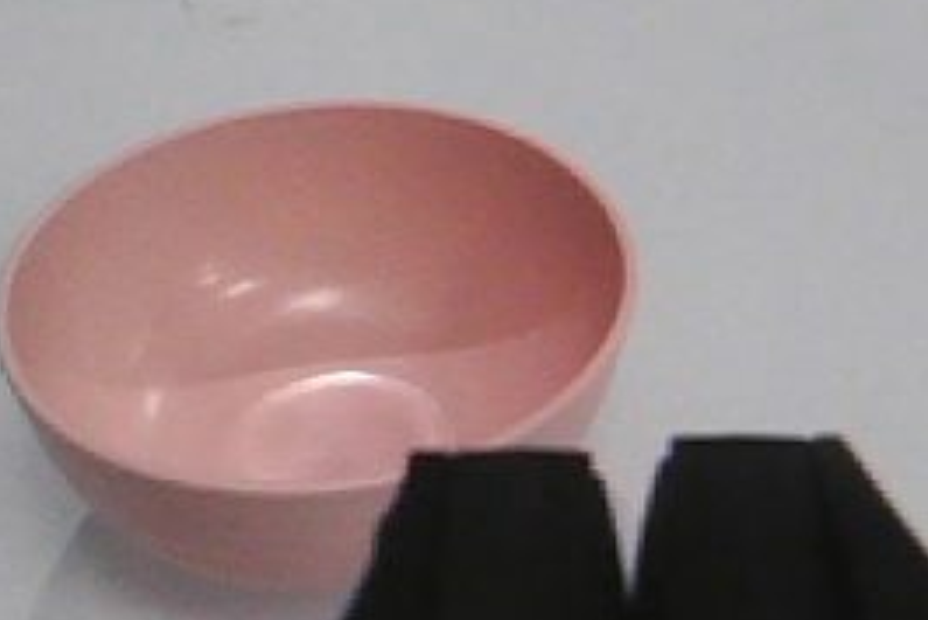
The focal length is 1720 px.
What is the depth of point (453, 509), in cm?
11.0
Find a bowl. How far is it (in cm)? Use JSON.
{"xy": [285, 302], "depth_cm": 40.5}
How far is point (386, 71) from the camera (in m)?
0.55
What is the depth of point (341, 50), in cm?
56.2
